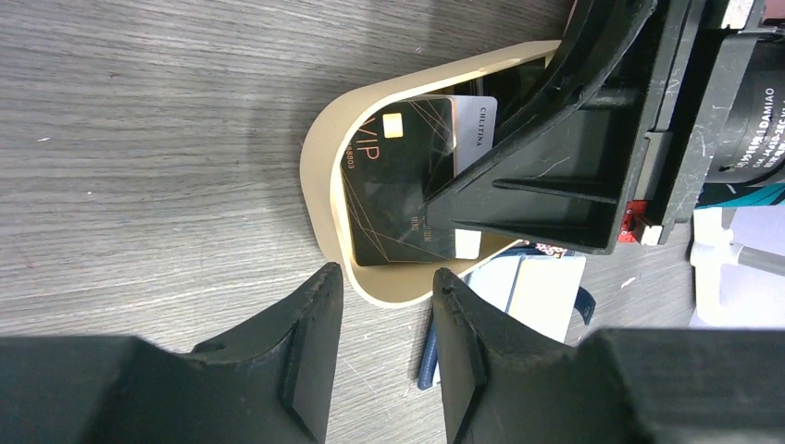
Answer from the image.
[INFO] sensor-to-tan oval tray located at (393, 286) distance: 20.1 centimeters
